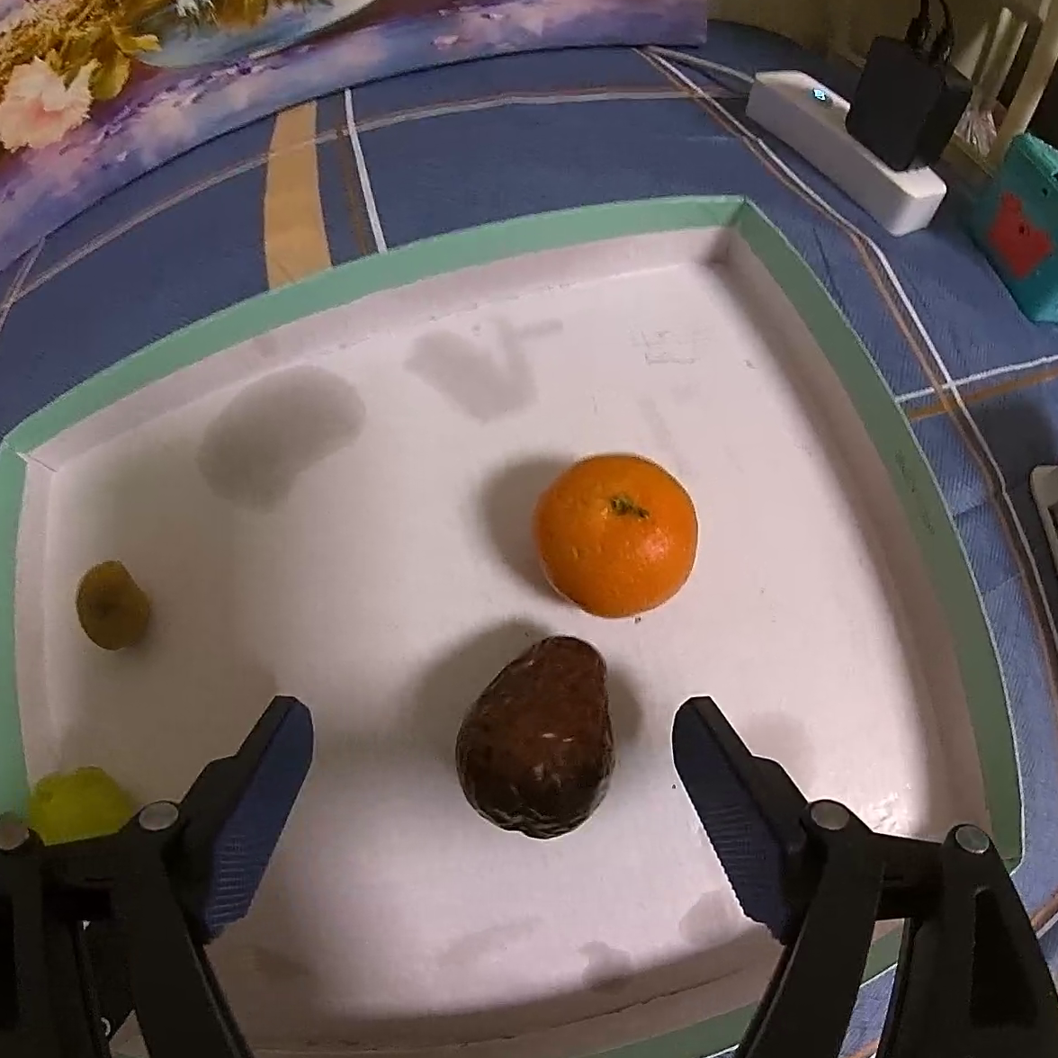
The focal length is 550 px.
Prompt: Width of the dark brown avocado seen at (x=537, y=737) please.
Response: Just about 3.4 centimetres.

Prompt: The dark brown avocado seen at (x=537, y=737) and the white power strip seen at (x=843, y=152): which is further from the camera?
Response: Farther: the white power strip

